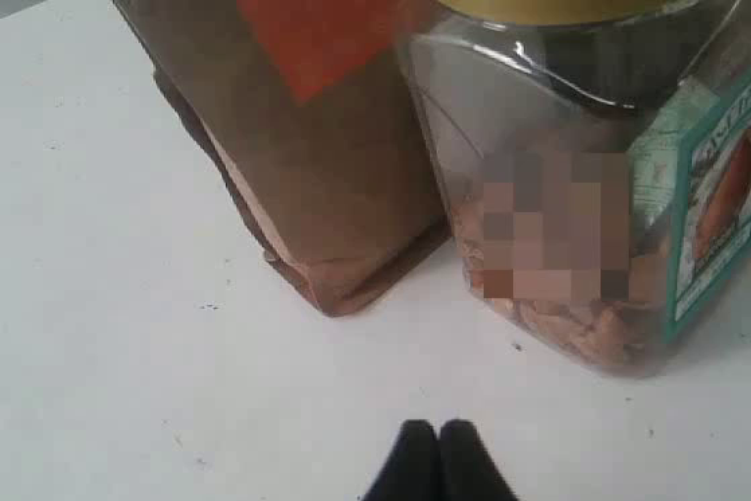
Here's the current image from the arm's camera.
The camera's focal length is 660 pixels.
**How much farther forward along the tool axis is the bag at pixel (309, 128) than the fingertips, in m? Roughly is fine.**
Approx. 0.14m.

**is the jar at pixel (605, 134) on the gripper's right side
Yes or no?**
Yes.

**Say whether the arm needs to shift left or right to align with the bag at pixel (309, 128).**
Left for the bag at pixel (309, 128).

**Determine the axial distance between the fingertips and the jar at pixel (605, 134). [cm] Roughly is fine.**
6cm from the fingertips.

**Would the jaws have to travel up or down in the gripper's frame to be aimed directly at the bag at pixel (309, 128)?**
The gripper should go up.

